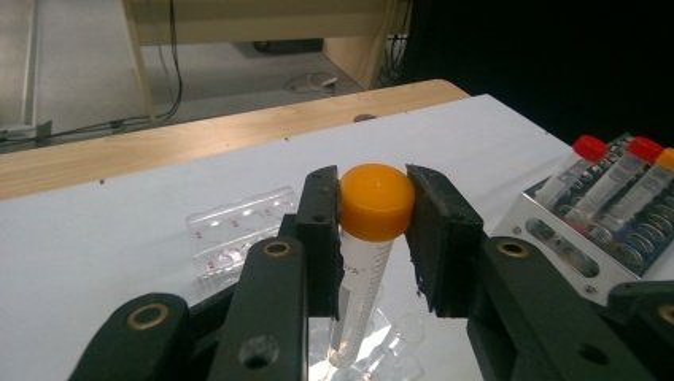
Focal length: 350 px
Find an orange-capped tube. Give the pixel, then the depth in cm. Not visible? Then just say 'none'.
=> (371,208), 9.0 cm
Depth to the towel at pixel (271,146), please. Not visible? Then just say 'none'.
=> none
